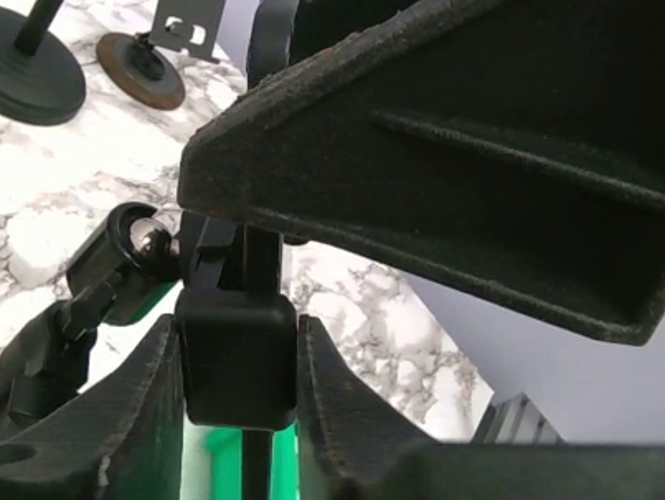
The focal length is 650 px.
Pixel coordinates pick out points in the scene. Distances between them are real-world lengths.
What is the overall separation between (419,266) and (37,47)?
454mm

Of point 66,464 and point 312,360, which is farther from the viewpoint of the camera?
point 312,360

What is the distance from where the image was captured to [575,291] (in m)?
0.108

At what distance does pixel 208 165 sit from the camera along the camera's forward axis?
11.0 cm

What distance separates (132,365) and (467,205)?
0.062m

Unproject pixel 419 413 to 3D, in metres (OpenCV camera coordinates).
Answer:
(0.079, 0.149, 0.599)

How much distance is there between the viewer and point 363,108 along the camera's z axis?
0.337 feet

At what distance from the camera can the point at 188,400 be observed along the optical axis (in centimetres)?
13.6

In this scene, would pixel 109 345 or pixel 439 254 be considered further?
pixel 109 345

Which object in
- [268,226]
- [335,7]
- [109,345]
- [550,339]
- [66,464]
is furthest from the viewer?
[550,339]

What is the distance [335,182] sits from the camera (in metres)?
0.109

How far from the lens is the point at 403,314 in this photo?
687 mm

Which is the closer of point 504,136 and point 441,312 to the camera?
point 504,136

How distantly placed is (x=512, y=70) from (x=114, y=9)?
632mm

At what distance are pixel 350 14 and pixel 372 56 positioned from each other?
8.1cm

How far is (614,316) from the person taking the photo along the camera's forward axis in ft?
0.344

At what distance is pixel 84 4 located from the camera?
60.0 centimetres

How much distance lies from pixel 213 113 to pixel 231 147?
0.569 meters

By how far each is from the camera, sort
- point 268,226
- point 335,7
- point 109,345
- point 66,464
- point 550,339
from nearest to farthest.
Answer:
1. point 66,464
2. point 268,226
3. point 335,7
4. point 109,345
5. point 550,339

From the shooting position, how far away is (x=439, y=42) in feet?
0.318

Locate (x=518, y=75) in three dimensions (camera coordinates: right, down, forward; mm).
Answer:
(27, -26, 98)

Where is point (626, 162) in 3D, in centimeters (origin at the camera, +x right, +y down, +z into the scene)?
(4.4, -1.3, 10.0)

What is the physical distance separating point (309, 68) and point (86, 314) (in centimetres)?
10.2
